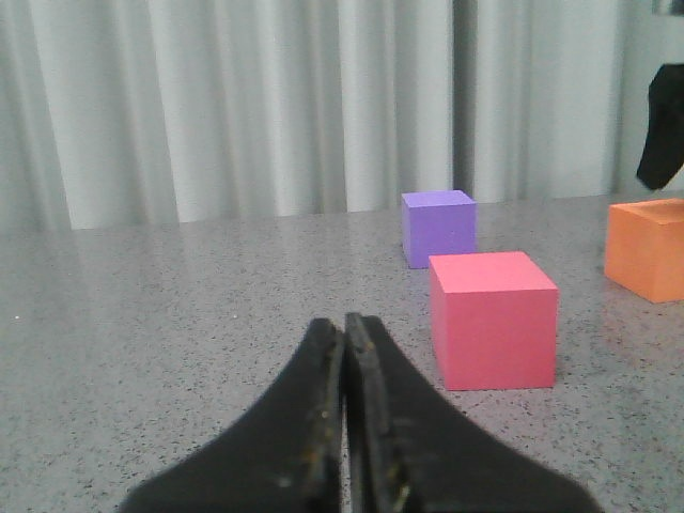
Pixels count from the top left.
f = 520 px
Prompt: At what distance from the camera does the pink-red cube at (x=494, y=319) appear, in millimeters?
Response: 283mm

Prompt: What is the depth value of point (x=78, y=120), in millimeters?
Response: 669mm

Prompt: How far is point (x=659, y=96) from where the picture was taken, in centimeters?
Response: 35.8cm

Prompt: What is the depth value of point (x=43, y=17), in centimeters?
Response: 62.7cm

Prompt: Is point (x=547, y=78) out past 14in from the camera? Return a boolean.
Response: true

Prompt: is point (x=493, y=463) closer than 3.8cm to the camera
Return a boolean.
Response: false

